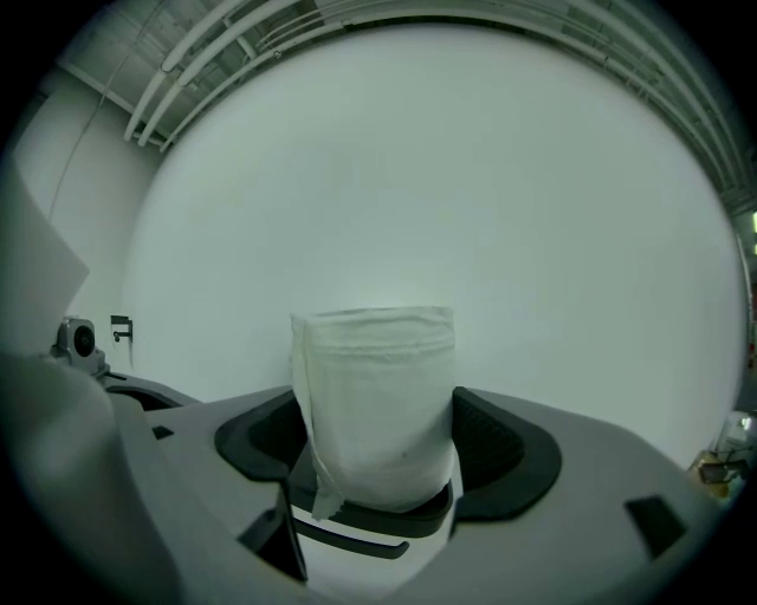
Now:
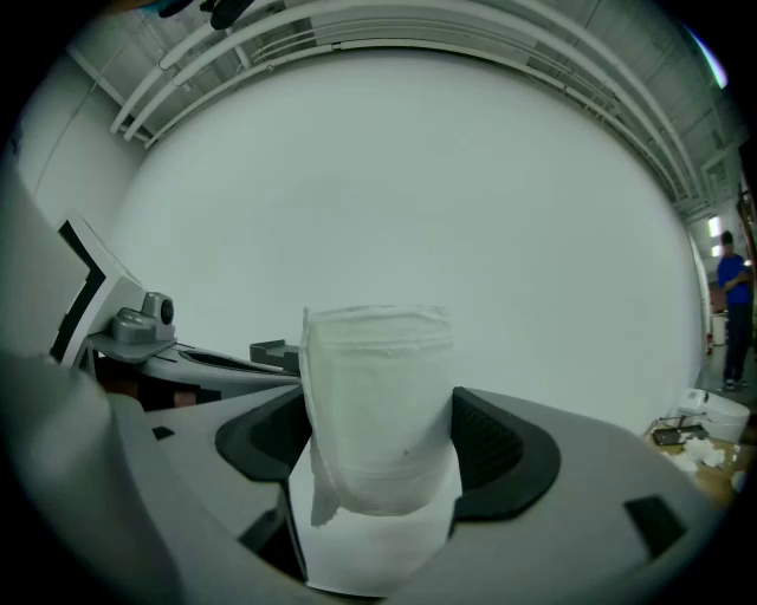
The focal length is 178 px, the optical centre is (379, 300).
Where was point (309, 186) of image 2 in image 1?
[316, 150]
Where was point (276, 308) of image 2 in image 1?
[266, 341]
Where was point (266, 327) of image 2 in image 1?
[255, 367]
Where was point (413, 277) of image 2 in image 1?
[502, 292]
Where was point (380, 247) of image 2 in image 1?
[439, 236]
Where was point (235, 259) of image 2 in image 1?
[219, 263]
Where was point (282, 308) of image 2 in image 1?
[274, 342]
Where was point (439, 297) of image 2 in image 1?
[543, 329]
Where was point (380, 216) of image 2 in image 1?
[434, 183]
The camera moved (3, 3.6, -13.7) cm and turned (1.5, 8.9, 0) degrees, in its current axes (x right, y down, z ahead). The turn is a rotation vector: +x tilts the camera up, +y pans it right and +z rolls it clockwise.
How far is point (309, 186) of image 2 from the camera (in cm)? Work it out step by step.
In image 1: (316, 150)
Lens distortion: too large to triangulate
Depth by eye ≈ 32.6 cm
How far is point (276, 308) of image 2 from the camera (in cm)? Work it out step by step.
In image 1: (266, 341)
Lens distortion: too large to triangulate
Depth by eye ≈ 29.6 cm
